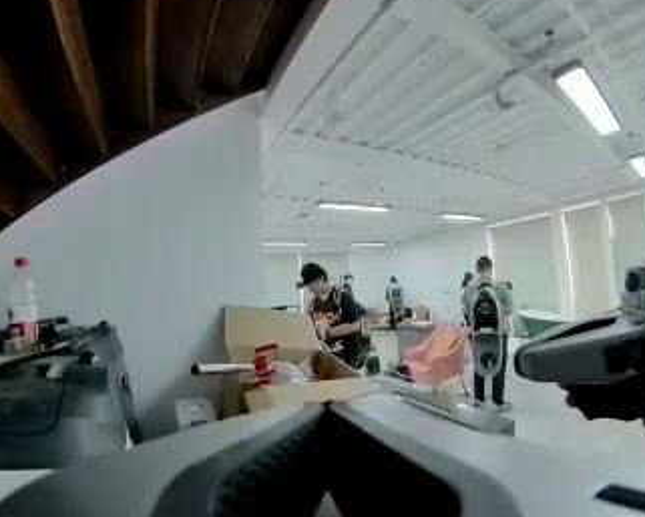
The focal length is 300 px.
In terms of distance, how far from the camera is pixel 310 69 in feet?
4.91

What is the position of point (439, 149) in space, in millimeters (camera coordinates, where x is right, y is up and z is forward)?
(1346, 1252, 3251)

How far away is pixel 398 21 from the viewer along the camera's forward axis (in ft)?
4.66

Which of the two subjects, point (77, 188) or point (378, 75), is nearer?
point (77, 188)

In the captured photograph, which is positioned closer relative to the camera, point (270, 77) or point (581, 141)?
point (270, 77)

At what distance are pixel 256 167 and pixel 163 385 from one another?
4.615 feet

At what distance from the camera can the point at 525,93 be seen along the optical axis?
5.669 ft

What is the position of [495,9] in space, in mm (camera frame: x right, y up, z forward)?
(965, 1384, 1258)

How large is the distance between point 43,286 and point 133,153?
839mm

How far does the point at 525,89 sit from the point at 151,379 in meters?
2.93

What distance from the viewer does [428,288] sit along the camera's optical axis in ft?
21.32

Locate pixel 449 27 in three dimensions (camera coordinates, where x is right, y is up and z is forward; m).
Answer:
(0.641, 1.163, 1.236)

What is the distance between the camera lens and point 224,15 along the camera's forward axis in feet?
3.57

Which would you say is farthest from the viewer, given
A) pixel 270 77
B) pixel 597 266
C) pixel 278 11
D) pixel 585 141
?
pixel 597 266

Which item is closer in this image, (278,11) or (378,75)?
(278,11)

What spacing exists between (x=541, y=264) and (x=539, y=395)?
11.507 ft

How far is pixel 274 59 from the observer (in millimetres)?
1619

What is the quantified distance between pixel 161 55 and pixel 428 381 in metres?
4.04

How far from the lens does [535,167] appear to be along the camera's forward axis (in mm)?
3673

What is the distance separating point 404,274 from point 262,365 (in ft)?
20.21

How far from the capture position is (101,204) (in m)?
1.35

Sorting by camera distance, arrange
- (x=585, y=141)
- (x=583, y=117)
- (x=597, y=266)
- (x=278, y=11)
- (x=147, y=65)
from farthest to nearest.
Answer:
(x=597, y=266)
(x=585, y=141)
(x=583, y=117)
(x=278, y=11)
(x=147, y=65)

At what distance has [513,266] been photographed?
5.71 m
